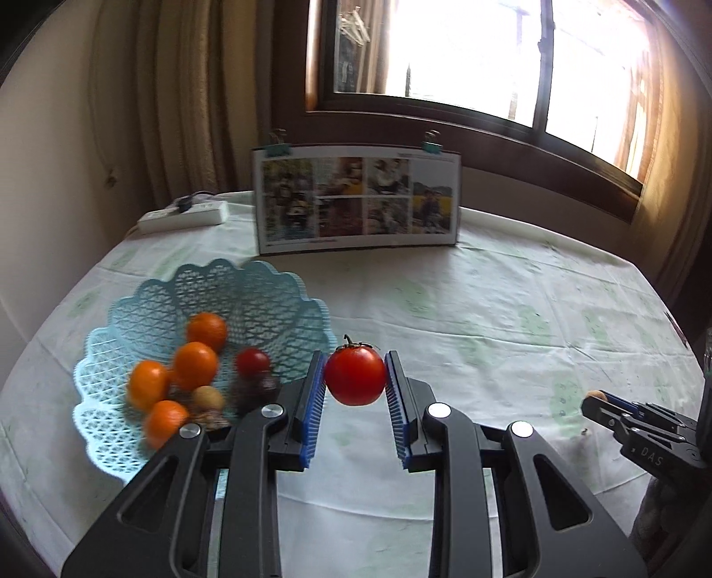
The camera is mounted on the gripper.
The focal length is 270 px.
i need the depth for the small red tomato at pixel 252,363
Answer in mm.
192
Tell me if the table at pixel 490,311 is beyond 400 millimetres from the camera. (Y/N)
N
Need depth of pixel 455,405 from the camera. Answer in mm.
197
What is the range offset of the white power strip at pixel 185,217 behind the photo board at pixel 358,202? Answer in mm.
54
